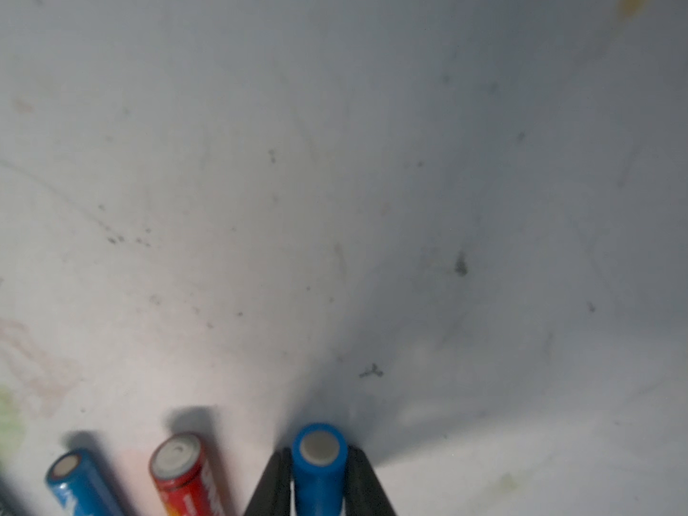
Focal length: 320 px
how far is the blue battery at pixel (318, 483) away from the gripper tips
16 mm
